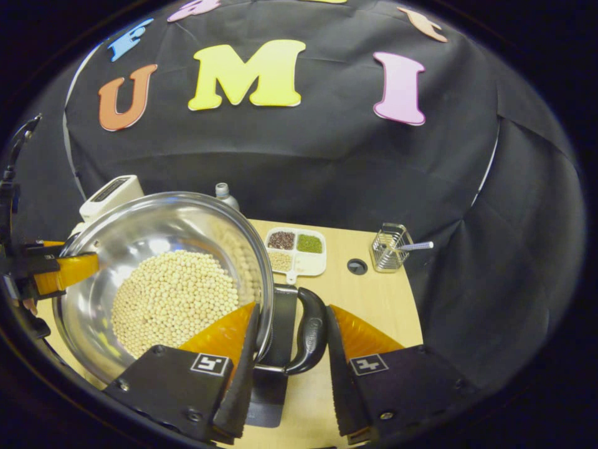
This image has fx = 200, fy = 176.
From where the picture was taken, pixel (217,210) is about 21 cm away.
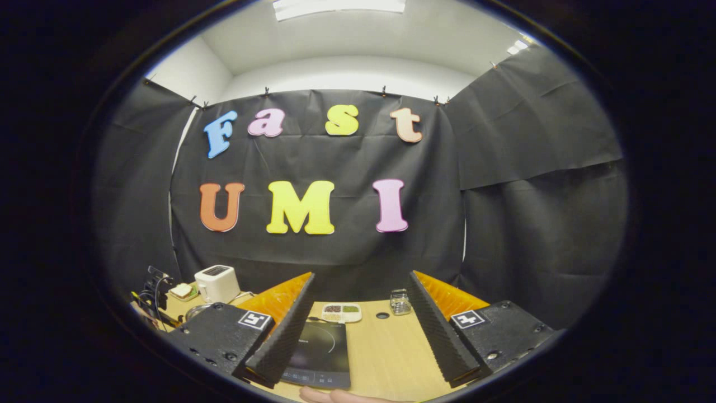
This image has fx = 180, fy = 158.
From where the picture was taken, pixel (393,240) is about 86 cm away.
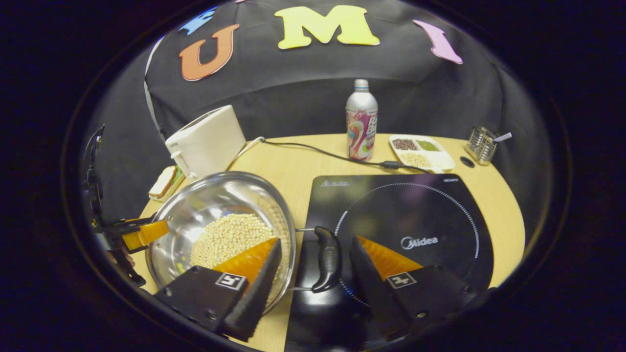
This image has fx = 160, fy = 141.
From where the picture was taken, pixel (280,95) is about 48 cm away.
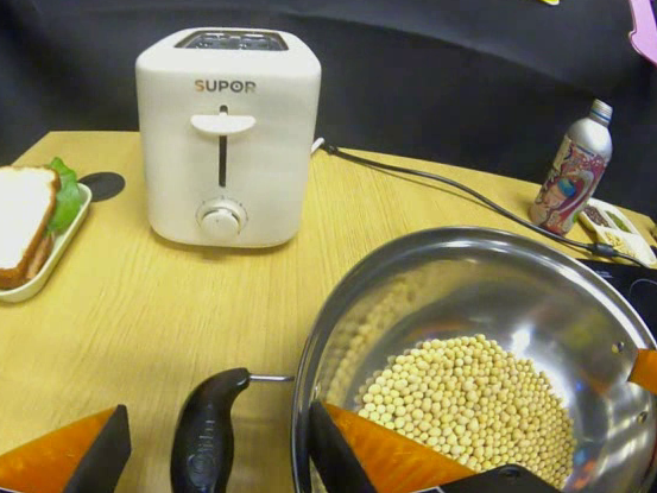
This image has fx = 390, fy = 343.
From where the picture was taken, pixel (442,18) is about 45 cm away.
